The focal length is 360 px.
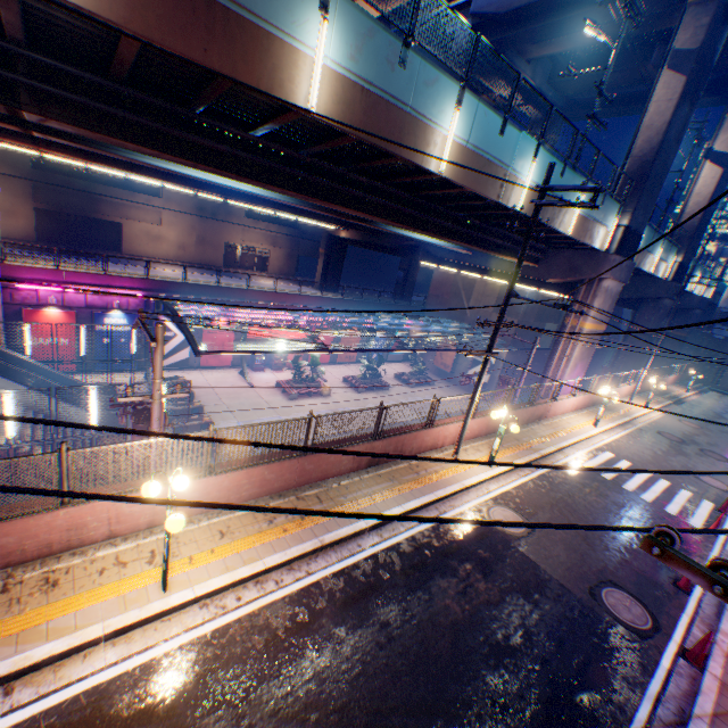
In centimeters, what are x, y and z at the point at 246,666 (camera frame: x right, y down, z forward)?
(-193, 496, 598)

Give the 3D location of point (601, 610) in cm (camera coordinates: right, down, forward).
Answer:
(560, 582, 860)

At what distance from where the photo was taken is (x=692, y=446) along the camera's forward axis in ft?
69.7

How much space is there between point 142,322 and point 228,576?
647cm

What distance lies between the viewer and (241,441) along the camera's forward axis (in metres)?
2.76

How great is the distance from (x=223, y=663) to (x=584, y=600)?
321 inches

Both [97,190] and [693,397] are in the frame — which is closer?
[693,397]

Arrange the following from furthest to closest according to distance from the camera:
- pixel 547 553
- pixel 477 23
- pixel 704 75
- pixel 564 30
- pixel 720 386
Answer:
pixel 720 386 → pixel 477 23 → pixel 564 30 → pixel 704 75 → pixel 547 553

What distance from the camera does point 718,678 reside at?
24.1 feet

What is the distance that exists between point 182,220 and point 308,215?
22.2 m

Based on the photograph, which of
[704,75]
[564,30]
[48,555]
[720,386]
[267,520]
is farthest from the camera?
[720,386]

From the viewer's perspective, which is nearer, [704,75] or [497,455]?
[497,455]

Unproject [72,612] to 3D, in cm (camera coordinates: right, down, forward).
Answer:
(-479, 408, 598)

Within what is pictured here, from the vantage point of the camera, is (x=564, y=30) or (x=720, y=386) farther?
(x=720, y=386)

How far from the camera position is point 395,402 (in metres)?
33.2

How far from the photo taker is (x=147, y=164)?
1465 cm

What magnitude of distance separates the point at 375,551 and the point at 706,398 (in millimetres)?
43036

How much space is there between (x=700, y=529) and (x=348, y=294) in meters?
47.7

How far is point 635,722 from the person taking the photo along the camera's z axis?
21.1 ft

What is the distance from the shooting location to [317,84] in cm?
861

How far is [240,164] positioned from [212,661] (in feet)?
41.1

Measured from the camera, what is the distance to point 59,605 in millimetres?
6023

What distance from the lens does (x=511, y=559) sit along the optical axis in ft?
31.3
